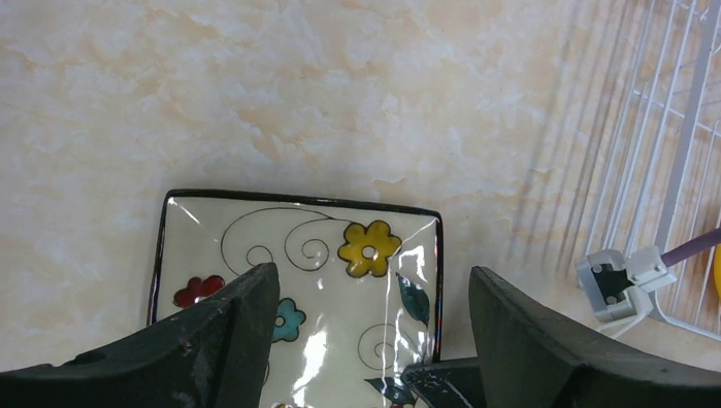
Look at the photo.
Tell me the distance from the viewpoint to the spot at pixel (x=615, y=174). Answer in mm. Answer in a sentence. Relative to the camera, the spot at pixel (x=615, y=174) sits at a depth of 430 millimeters.
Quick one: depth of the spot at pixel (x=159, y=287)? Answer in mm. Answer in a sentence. The camera sees the spot at pixel (x=159, y=287) at a depth of 332 millimeters.
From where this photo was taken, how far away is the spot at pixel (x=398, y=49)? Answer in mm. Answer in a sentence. Measured from the camera, the spot at pixel (x=398, y=49) is 395 millimeters away.
